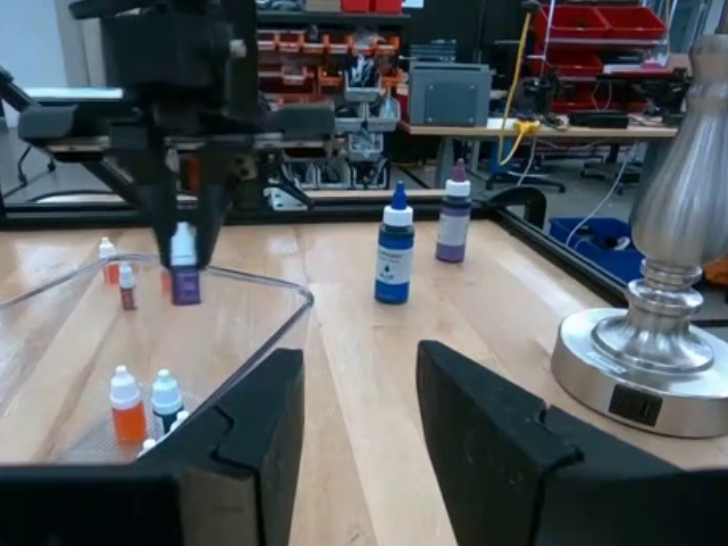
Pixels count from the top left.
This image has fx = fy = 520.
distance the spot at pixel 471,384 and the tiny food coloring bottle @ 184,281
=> 9.2 inches.
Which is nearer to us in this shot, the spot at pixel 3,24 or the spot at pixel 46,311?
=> The spot at pixel 46,311.
